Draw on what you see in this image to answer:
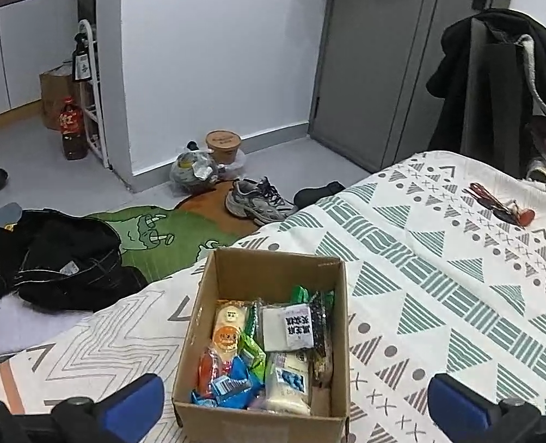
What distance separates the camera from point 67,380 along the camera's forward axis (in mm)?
392

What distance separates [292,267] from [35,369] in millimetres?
333

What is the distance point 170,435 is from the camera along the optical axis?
0.361 m

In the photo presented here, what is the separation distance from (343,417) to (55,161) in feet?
5.772

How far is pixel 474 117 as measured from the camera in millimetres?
906

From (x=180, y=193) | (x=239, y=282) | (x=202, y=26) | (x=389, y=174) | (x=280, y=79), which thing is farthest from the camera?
(x=280, y=79)

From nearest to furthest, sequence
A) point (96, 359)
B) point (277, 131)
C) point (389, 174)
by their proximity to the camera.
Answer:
point (96, 359) → point (389, 174) → point (277, 131)

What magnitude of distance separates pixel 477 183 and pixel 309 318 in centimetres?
58.6

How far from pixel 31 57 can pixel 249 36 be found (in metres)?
1.390

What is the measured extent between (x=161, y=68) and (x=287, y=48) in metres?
0.572

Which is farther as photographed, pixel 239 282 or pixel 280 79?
pixel 280 79

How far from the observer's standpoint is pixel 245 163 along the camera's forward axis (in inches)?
62.52

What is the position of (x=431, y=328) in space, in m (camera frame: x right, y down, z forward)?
(0.211, 0.138, 0.495)

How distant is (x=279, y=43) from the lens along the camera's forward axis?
1.575 metres

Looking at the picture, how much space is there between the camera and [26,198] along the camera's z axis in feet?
4.693

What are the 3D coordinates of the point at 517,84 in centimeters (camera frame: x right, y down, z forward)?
(53.2, -32.7, 74.9)

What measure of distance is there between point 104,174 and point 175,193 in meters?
0.354

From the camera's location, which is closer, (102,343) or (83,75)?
(102,343)

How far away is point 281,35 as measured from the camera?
61.23 inches

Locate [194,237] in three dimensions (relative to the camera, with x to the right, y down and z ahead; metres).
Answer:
(-0.251, 0.047, 1.285)

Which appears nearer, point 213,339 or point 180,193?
point 213,339

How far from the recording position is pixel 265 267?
46.9cm

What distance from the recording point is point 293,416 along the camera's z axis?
0.983ft
